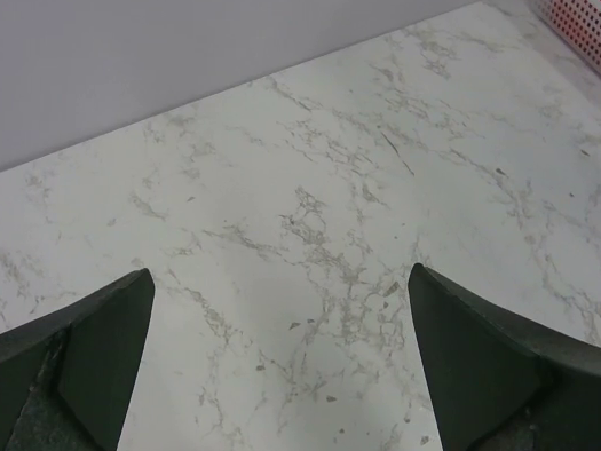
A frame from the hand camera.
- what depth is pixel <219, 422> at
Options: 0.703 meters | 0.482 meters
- 0.482 meters
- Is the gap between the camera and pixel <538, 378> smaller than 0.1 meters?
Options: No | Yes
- Yes
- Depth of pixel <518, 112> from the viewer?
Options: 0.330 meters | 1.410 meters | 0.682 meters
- 0.682 meters
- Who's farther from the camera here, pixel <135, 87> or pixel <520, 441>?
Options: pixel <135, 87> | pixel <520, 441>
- pixel <135, 87>
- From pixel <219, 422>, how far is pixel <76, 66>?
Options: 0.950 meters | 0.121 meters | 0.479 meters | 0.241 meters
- 0.479 meters
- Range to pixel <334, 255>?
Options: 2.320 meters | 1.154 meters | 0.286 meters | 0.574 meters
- 0.574 meters
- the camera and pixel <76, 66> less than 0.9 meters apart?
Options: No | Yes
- Yes
